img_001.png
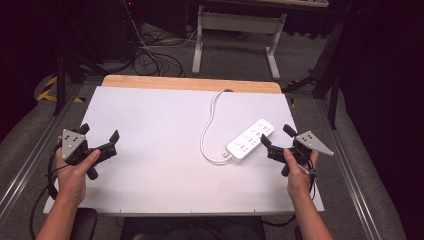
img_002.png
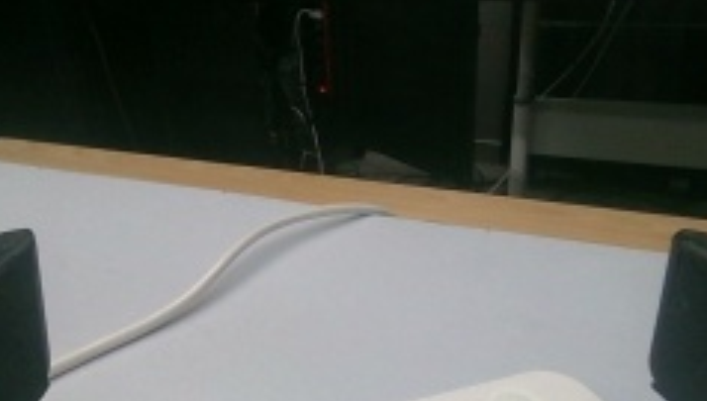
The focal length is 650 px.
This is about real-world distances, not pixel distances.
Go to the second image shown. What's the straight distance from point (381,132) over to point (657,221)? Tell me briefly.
Close to 1.60 meters.

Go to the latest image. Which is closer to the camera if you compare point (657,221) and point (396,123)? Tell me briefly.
Point (657,221).

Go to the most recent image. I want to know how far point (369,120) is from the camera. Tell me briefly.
Around 2.05 meters.

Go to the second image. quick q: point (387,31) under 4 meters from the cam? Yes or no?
yes

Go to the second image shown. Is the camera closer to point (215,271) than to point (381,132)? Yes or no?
yes

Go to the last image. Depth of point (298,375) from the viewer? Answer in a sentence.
It's about 0.29 meters away.

